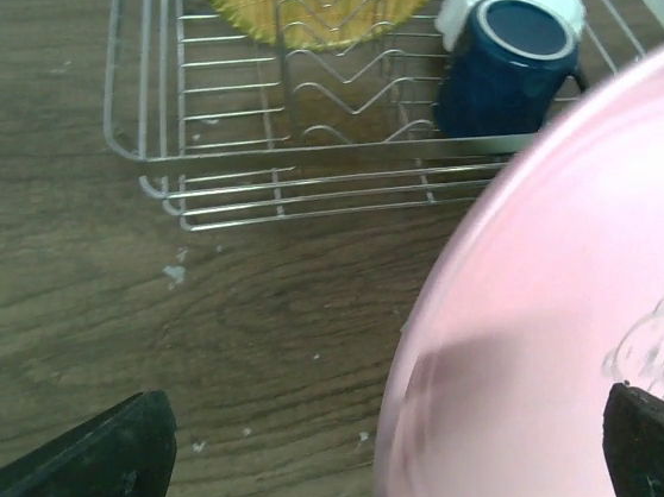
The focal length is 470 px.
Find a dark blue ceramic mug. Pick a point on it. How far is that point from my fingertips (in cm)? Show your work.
Where the fingertips would meet: at (388, 417), depth ≈ 9.5 cm
Dark blue ceramic mug: at (514, 56), depth ≈ 30.3 cm
Ahead = object depth - fingertip depth = 30.3 - 9.5 = 20.8 cm
Right of the fingertips ≈ 8.4 cm
Down from the fingertips ≈ -16.0 cm
Distance = √(ahead² + right² + down²) = √(20.8² + 8.4² + (-16.0)²) = 27.6 cm
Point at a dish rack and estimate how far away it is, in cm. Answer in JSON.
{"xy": [239, 131], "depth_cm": 38.1}
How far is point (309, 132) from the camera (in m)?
0.392
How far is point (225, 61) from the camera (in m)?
0.414
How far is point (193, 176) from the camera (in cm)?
35.3
